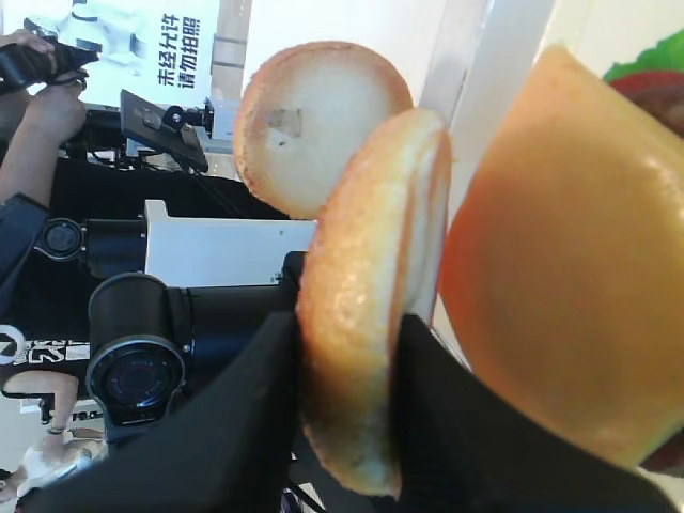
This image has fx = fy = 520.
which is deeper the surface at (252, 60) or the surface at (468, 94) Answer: the surface at (252, 60)
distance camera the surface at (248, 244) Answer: 87.7 cm
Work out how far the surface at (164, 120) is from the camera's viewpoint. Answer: 106.9 cm
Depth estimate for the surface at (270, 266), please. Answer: 91.0 cm
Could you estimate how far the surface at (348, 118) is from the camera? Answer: 25.4 cm
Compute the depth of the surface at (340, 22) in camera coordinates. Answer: 38.3 cm
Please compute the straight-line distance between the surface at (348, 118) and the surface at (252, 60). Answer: 37.9 cm
